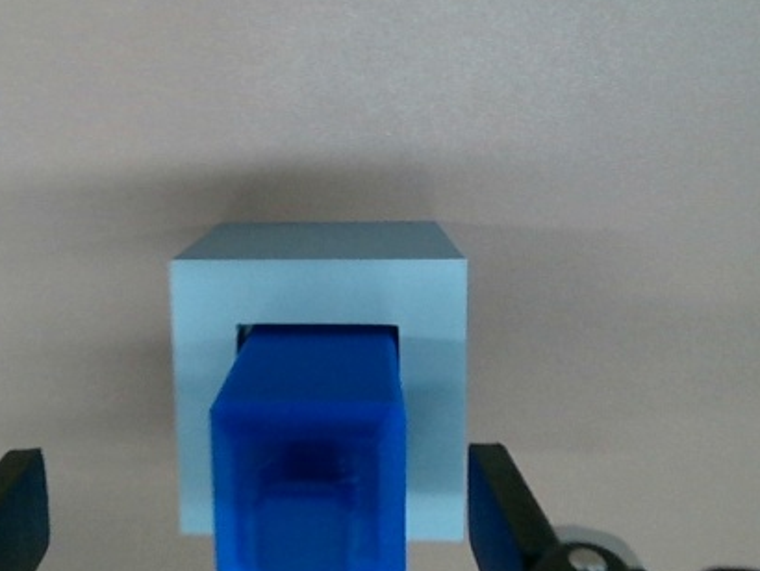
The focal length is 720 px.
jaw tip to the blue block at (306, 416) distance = 0.014 m
